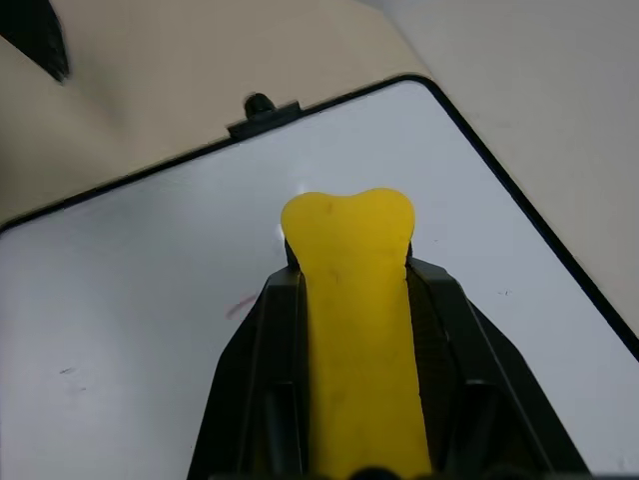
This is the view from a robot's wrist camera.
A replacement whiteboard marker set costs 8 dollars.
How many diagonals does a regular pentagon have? Five diagonals
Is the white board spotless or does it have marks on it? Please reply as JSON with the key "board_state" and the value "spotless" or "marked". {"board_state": "marked"}
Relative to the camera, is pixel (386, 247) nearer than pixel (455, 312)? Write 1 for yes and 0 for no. 0
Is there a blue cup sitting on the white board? No, there's no blue cup.
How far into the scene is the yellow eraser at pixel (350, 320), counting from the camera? 8.9cm
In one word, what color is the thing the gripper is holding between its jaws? Yellow
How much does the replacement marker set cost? 8 dollars
